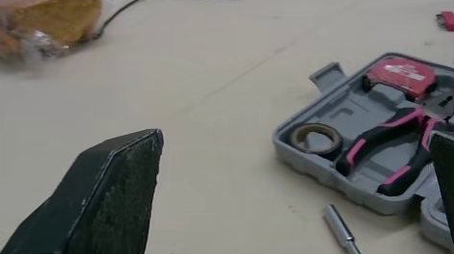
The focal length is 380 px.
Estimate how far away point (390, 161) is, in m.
0.291
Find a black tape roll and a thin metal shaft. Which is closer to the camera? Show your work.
Black tape roll: at (301, 132), depth ≈ 31.5 cm
Thin metal shaft: at (335, 221), depth ≈ 25.2 cm
Compare the depths: 25.2 < 31.5
Closer: thin metal shaft
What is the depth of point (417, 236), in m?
0.246
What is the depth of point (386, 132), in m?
0.302
